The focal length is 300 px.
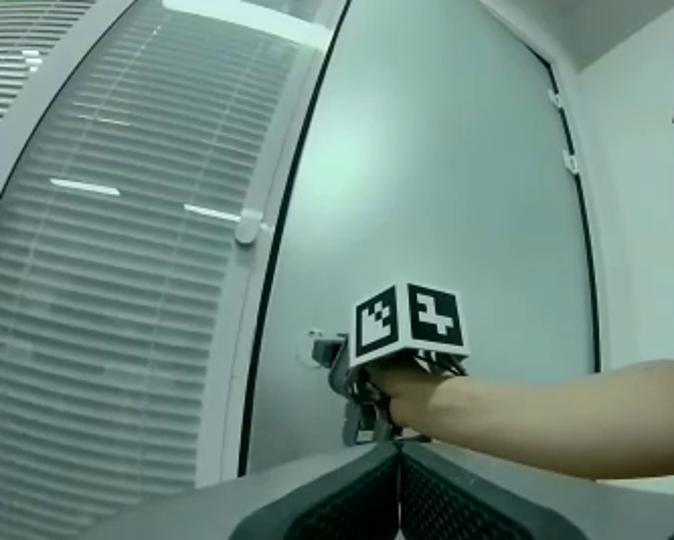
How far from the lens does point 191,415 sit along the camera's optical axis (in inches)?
14.40

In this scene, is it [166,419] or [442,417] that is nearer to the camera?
[442,417]

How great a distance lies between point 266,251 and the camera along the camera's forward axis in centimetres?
43.2

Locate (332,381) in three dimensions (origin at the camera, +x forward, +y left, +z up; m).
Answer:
(0.274, 0.006, -0.103)

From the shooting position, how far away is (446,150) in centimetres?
59.4

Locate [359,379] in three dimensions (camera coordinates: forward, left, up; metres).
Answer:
(0.258, -0.018, -0.096)

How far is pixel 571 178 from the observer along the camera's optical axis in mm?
761

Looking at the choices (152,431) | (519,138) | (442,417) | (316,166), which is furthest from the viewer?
(519,138)

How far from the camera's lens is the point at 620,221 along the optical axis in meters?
0.78

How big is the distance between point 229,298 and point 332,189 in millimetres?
230

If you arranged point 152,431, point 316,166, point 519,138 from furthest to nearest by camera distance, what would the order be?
1. point 519,138
2. point 316,166
3. point 152,431

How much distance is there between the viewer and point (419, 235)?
1.704ft

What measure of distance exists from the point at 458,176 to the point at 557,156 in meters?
0.48

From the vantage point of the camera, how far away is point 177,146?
45.5 centimetres

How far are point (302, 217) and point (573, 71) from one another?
145.1 centimetres

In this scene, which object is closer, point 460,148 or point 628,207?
point 460,148

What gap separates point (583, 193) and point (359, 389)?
0.96 meters

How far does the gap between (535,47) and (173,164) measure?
1.34 meters

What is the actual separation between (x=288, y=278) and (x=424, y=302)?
242mm

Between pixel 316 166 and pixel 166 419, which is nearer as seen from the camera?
pixel 166 419

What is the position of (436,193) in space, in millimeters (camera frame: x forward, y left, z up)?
(557, -186, 151)

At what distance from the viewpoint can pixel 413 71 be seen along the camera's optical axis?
2.061ft

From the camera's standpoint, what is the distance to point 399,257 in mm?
495
